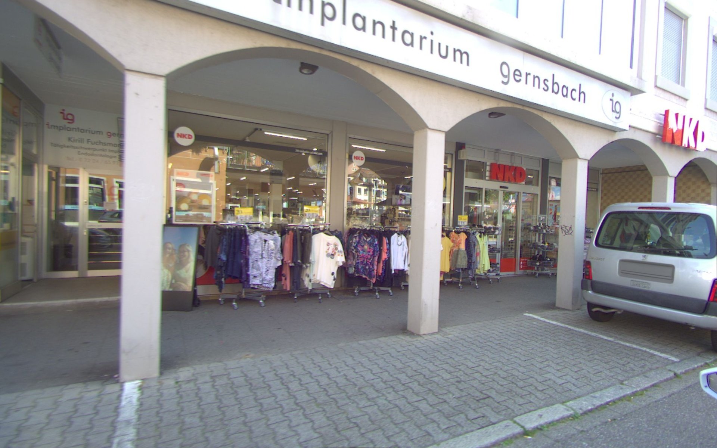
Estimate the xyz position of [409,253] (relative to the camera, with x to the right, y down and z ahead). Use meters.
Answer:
(0.65, 0.34, 4.94)

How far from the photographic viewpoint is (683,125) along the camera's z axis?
25.4 ft

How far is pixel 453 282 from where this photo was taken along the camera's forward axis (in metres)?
8.48

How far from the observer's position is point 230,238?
5.45m

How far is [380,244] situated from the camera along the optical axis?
6.66 meters

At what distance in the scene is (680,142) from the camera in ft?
25.4

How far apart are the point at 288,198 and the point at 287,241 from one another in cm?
3093

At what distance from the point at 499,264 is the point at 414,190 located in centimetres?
621

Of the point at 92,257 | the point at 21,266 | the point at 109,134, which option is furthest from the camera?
the point at 92,257

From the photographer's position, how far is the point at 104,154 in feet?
24.3

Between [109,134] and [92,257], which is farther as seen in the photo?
[92,257]

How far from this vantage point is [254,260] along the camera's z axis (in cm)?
572

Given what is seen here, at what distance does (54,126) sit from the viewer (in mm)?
6975

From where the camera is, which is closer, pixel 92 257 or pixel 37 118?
pixel 37 118

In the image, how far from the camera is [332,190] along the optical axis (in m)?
7.39

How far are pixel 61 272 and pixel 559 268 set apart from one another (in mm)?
9356

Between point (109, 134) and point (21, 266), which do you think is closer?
point (21, 266)

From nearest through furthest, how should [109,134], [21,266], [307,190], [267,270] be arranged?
[267,270], [21,266], [109,134], [307,190]

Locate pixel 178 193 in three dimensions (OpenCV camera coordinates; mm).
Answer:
(-3020, -527, 6073)

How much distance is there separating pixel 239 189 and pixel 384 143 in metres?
20.7

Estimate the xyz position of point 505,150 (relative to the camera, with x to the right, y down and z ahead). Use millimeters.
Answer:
(3883, -1968, 9882)

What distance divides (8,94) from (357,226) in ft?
22.1

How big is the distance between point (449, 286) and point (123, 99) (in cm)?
651
